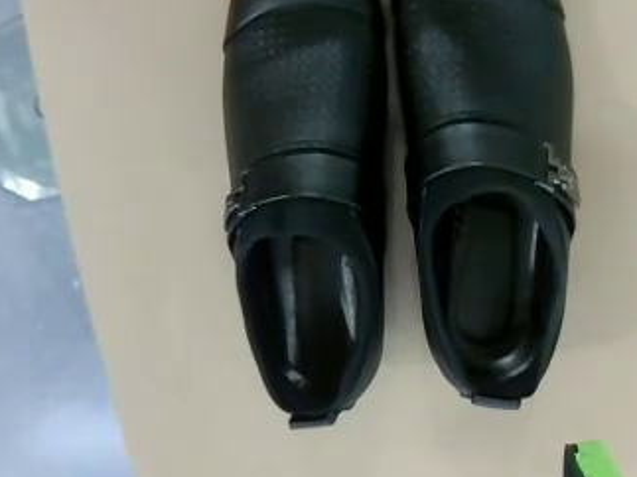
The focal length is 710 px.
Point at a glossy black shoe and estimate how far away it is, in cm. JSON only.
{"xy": [304, 60], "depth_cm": 32.0}
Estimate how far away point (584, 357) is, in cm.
40.3
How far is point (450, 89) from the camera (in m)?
0.301
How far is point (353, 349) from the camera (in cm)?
35.1
